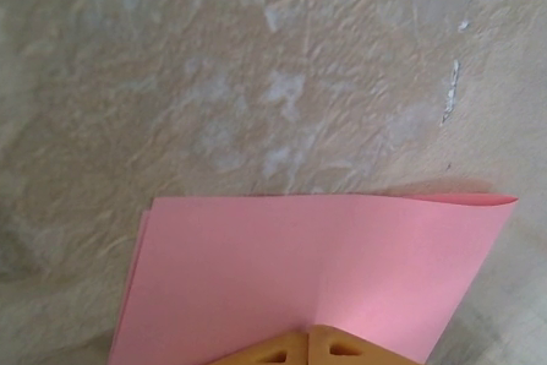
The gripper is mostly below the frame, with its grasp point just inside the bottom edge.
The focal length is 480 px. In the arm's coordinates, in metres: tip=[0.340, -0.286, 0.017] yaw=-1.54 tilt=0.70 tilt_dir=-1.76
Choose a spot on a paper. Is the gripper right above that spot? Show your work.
Paper: at (233, 272)
Where the gripper would land: (302, 346)
Error right in the image ≈ -0.013 m
Error up in the image ≈ 0.029 m
Image right, in the arm's axes = (cos(yaw), sin(yaw)) = (cos(-1.54), sin(-1.54)) = (0.031, -1.000)
Image up, in the arm's axes = (-sin(yaw), cos(yaw)) = (1.000, 0.031)
Move = error right * image right + error up * image up = -0.013 * (0.031, -1.000) + 0.029 * (1.000, 0.031) = (0.029, 0.014) m
Target = tip + move = (0.340, -0.286) + (0.029, 0.014) = (0.369, -0.272) m
Length of the move = sqrt(0.029^2 + 0.014^2) = 0.032 m
Lined up (within 0.02 m)? 0.032 >= 0.02, so no
